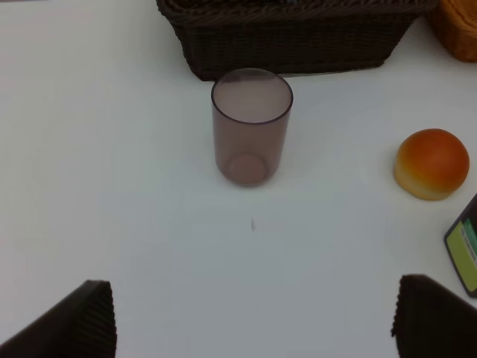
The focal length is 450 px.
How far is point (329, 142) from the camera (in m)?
0.476
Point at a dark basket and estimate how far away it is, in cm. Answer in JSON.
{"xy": [294, 36], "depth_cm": 47.7}
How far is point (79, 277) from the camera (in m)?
0.371
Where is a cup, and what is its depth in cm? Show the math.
Position in the image: (252, 98)
Opposite edges: (252, 68), (252, 185)
Apparent span = 185 - 68 = 117 px
Real span ≈ 10.6 cm
Depth = focal length · real span / apparent span = 450 · 10.6 / 117 = 40.8 cm
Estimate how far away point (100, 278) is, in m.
0.371
